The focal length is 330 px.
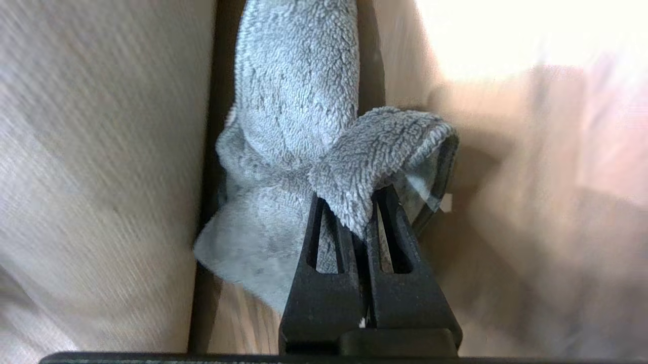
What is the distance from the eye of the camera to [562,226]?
0.107 meters

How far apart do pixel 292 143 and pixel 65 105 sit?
8.7 cm

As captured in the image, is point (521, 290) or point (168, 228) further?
point (168, 228)

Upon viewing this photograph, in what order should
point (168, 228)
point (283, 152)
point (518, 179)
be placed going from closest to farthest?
point (518, 179), point (283, 152), point (168, 228)

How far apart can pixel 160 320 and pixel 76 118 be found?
163 mm

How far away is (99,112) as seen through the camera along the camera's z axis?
0.133 meters

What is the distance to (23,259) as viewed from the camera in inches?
6.65

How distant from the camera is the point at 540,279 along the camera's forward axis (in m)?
0.116

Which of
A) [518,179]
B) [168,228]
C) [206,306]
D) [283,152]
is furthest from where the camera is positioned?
[206,306]

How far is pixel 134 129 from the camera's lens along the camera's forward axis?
0.479ft

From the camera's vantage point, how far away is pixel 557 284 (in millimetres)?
114

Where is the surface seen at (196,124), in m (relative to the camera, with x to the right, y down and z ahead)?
(-0.069, -0.034, 0.177)

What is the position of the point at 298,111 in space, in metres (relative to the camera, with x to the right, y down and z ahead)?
(-0.010, -0.029, 0.127)

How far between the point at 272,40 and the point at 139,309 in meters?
0.192

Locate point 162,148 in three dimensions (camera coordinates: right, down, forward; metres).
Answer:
(-0.080, -0.019, 0.162)

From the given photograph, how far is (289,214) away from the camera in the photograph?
14.1 cm

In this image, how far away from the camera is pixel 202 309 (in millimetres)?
290

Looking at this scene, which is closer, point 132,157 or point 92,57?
point 92,57

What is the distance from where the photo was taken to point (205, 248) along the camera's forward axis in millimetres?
189

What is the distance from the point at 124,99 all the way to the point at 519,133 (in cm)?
15.1

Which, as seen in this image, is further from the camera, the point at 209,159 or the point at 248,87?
the point at 209,159

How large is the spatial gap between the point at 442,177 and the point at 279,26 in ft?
0.270

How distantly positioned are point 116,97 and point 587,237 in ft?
0.590
